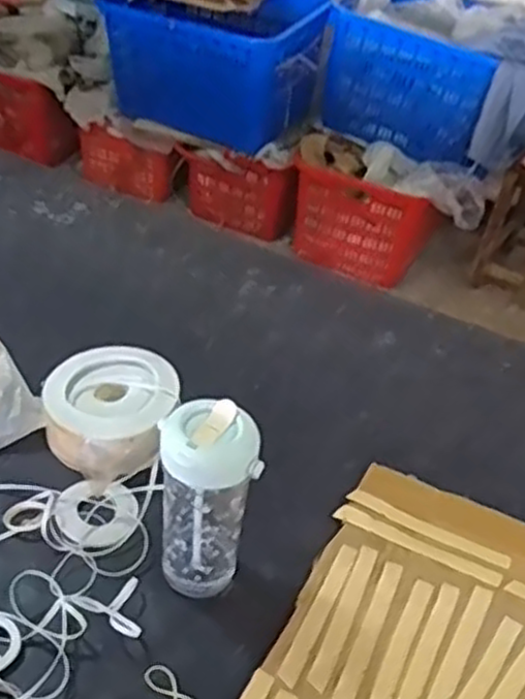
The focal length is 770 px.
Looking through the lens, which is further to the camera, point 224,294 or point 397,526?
point 224,294

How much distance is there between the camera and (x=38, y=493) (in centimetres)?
82.8

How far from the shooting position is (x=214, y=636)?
2.368 feet

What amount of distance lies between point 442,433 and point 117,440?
0.41 m

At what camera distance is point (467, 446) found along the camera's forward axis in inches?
38.37

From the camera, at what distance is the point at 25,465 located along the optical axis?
0.89 m

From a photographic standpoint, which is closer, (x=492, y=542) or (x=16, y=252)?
(x=492, y=542)

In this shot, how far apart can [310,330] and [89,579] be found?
0.53 metres

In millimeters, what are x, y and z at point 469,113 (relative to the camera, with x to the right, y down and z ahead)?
(563, -626, 2346)

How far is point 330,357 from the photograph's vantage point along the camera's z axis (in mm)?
1096

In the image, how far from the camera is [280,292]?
120.7 centimetres

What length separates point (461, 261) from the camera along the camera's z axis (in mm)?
2575

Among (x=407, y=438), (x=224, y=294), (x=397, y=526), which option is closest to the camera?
(x=397, y=526)

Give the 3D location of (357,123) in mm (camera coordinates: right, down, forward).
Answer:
(271, -644, 2486)

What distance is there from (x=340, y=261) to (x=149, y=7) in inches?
38.55

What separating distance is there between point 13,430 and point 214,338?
1.082 feet

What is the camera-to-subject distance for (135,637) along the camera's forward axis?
70.4 centimetres

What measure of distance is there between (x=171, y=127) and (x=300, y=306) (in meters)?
1.60

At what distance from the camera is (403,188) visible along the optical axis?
238.9 cm

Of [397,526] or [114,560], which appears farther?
[397,526]

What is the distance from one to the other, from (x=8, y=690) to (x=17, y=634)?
0.180ft

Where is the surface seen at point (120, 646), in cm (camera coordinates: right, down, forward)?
(-13.7, 28.6, 69.5)

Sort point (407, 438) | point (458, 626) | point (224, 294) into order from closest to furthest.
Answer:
1. point (458, 626)
2. point (407, 438)
3. point (224, 294)
